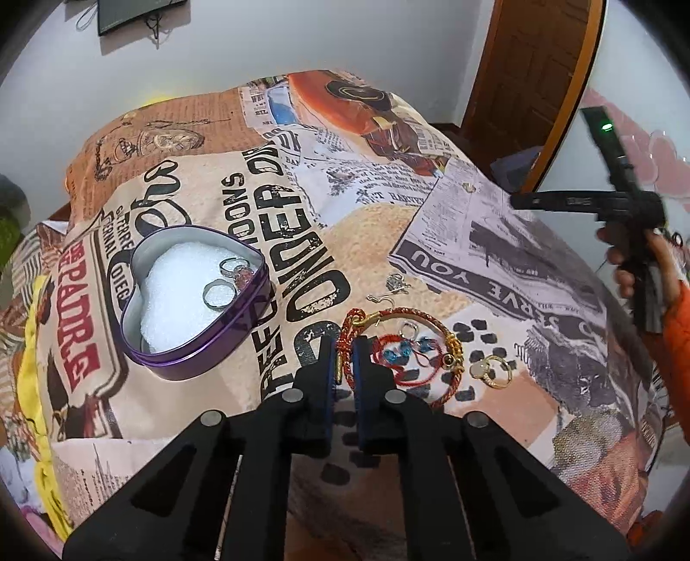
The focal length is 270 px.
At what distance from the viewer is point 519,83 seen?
112.8 cm

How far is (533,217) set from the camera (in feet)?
0.978

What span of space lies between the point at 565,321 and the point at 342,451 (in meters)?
0.172

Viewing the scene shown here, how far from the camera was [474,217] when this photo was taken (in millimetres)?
263

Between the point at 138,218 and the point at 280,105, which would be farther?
the point at 280,105

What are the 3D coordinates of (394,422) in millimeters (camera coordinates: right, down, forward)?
(15, 43, 70)

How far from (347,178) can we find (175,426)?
0.249 metres

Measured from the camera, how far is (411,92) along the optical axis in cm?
144.7

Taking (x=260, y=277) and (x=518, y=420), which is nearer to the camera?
(x=518, y=420)

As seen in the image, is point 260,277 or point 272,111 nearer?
point 260,277

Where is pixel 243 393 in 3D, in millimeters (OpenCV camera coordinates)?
(-56, 63, 128)

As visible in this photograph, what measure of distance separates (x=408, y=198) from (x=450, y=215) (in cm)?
5.0

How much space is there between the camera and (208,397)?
12.4 cm

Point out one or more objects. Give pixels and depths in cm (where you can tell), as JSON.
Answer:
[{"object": "gold ring", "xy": [492, 369]}, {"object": "purple heart-shaped tin", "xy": [190, 298], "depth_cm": 14.1}]

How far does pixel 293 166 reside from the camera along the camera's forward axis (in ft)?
0.929

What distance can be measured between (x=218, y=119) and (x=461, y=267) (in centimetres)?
55.3

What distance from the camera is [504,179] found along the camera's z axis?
4.391 ft

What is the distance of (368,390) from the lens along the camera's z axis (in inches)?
3.35
